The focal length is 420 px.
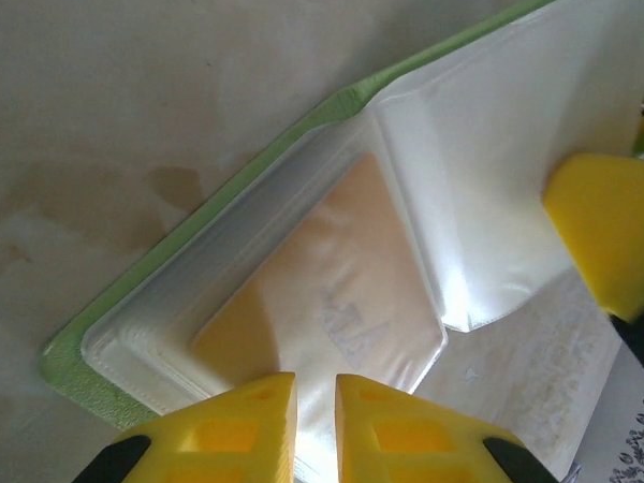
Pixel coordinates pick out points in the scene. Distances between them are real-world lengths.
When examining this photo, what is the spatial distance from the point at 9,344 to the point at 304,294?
0.180 feet

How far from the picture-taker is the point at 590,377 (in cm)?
44.5

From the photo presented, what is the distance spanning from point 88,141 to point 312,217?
0.149 feet

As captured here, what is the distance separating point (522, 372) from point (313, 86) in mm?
245

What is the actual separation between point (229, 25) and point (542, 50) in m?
0.071

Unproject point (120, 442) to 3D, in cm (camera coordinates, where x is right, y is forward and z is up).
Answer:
(-3.0, 6.1, -3.0)

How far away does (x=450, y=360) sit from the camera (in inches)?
7.25

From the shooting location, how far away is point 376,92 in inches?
3.77

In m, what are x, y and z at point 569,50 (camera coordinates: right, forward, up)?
(0.058, 0.099, 0.045)

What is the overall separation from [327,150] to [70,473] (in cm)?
8.2

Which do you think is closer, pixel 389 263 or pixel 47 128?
pixel 47 128

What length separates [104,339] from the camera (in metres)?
0.074

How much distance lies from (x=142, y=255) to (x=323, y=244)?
39 millimetres

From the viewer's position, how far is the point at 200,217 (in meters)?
0.081

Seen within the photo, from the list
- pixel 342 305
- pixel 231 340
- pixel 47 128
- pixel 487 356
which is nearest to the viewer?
pixel 47 128

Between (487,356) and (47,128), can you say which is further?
(487,356)

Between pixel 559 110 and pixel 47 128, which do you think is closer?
pixel 47 128

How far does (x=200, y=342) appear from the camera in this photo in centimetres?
8.0

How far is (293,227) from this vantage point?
0.294ft

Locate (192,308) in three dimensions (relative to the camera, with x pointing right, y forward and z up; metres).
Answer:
(-0.024, 0.079, -0.013)

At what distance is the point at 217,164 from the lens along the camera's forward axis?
0.264 feet

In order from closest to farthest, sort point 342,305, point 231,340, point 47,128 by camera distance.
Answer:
point 47,128 → point 231,340 → point 342,305

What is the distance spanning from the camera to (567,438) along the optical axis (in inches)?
18.19
